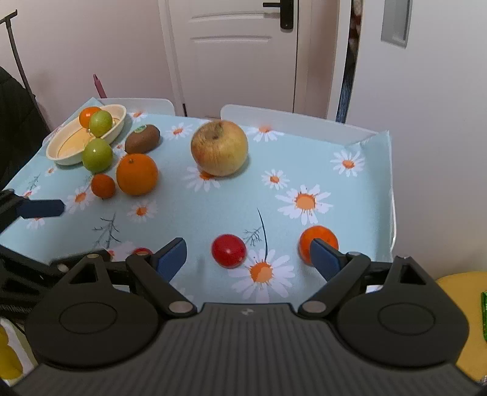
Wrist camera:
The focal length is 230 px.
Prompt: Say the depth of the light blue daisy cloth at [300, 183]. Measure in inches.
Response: about 11.2 in

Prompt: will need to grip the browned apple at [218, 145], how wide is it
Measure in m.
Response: about 0.069 m

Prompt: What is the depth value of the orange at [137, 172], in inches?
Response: about 10.1 in

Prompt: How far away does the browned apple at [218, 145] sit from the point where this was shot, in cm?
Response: about 25.7 cm

